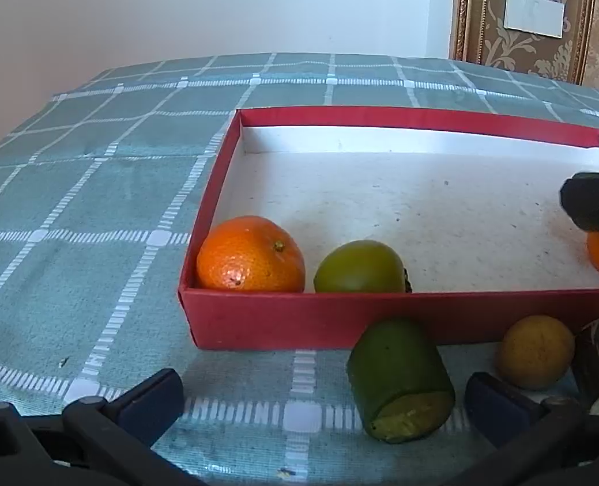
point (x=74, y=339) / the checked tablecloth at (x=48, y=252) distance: 81 mm
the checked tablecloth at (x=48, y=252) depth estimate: 224 mm
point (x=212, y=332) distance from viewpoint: 158 mm
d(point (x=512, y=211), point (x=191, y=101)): 339 mm
